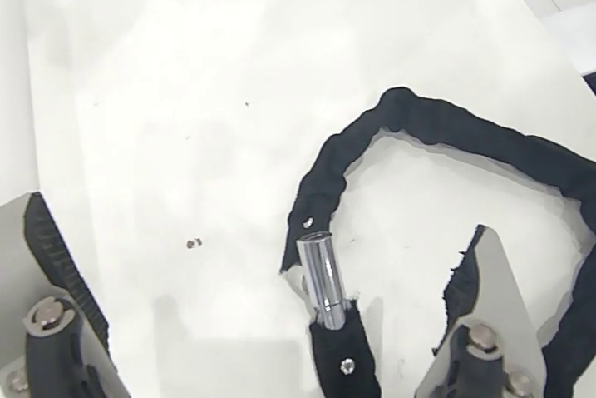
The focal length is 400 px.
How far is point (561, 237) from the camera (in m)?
0.227
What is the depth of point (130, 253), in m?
0.242
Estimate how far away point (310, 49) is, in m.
0.291
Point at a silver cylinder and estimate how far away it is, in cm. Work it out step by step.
Pixel: (322, 282)
Edges: (312, 233), (334, 330)
Size in the image = √((334 - 312)² + (330 - 233)²) = 99 px
True size ≈ 4.8 cm
Depth = focal length · true size / size in the image = 400 · 4.8 / 99 = 19.4 cm
